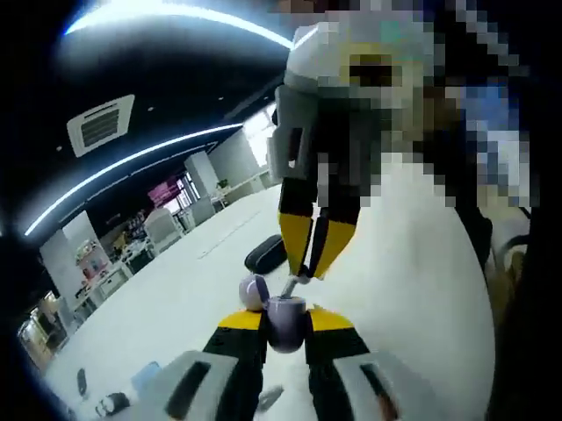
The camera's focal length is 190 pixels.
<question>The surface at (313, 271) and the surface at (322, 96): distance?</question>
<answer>4.8 in</answer>
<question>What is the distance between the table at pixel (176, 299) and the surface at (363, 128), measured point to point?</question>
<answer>Just about 16.3 in.</answer>
